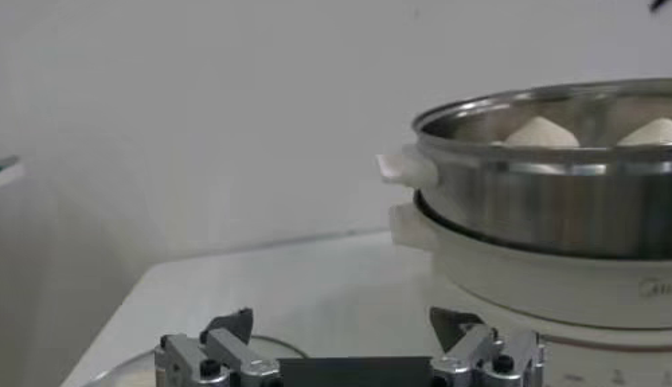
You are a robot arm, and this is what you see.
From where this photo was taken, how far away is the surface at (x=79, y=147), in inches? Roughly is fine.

~26 inches.

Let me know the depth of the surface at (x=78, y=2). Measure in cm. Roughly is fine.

~61 centimetres.

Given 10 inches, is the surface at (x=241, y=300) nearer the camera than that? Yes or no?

No.

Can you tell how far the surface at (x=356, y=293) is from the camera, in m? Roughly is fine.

~0.57 metres.

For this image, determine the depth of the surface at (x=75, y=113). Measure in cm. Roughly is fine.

~66 centimetres.

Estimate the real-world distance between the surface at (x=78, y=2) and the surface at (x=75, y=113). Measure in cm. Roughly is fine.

~16 centimetres.

